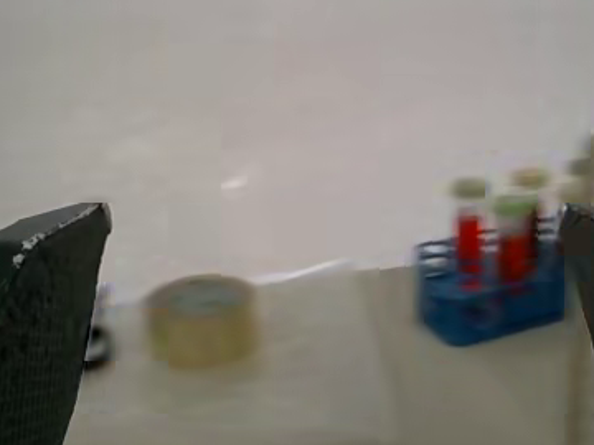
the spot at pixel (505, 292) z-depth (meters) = 0.551
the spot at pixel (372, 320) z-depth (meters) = 0.602
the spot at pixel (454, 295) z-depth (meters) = 0.549
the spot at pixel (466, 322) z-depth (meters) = 0.548
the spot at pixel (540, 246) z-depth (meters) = 0.559
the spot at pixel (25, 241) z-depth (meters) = 0.074
